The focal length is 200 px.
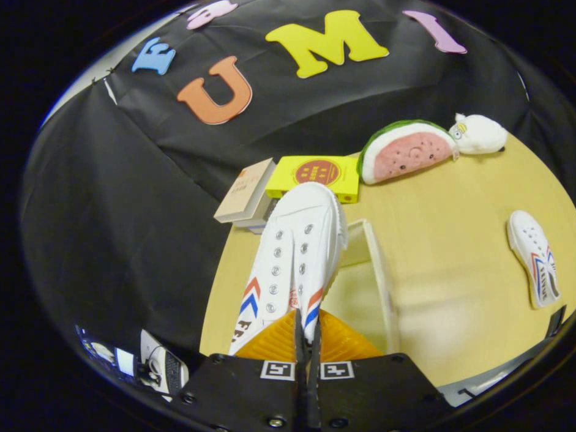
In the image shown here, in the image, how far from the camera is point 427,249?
1.035 feet

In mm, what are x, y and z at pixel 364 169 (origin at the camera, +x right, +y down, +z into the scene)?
(199, -143, 482)

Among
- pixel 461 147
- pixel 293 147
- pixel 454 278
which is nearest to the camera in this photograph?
pixel 454 278

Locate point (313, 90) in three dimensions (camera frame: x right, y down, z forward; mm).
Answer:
(73, -538, 590)

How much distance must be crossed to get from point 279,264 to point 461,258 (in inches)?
13.63

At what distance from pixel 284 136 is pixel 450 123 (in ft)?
2.36

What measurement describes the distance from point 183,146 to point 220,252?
675 millimetres

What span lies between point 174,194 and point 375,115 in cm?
98.8

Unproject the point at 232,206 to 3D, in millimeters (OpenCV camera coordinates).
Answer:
(-178, -35, 618)

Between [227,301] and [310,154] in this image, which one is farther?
[310,154]

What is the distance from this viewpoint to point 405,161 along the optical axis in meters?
0.41

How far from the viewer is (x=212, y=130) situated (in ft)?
2.55

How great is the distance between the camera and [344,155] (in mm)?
776

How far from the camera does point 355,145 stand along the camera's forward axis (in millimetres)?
731

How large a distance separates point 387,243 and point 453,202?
0.20 m

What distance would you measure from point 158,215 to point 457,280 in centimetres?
109.4

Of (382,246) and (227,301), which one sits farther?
(227,301)

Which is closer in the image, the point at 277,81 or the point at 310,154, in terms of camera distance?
the point at 277,81

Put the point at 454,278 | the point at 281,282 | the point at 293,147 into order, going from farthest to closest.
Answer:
1. the point at 293,147
2. the point at 454,278
3. the point at 281,282

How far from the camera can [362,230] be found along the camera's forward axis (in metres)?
0.27

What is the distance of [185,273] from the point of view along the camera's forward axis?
0.86 meters

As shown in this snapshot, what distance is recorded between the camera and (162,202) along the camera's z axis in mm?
820

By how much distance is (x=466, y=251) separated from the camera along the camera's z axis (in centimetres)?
25.5
